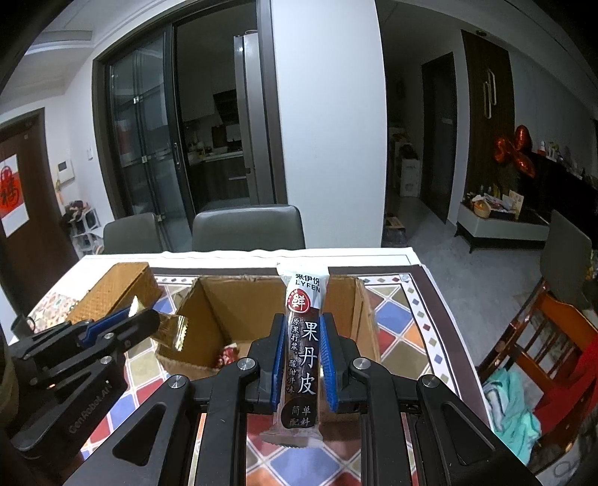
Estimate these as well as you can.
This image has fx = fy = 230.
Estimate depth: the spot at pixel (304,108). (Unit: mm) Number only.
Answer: 1059
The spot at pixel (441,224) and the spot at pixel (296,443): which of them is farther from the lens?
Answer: spot at pixel (441,224)
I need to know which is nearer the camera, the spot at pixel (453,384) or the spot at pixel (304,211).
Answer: spot at pixel (453,384)
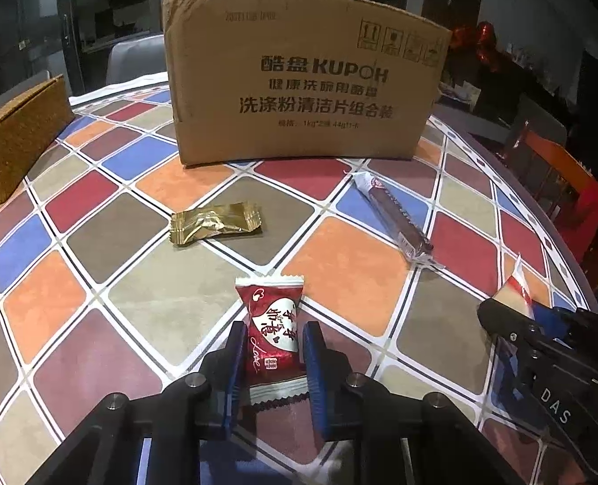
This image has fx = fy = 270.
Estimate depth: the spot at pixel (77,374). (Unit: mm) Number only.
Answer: 95
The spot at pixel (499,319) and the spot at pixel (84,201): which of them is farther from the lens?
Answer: spot at pixel (84,201)
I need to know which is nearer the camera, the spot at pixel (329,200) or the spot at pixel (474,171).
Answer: spot at pixel (329,200)
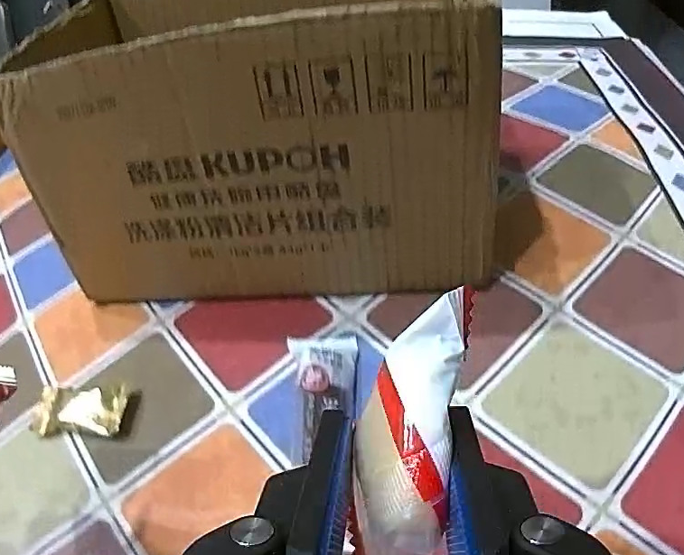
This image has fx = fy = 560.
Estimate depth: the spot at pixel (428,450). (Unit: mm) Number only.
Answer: 94
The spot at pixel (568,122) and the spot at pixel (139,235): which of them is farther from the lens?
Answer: spot at pixel (568,122)
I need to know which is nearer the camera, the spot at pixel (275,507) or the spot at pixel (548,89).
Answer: spot at pixel (275,507)
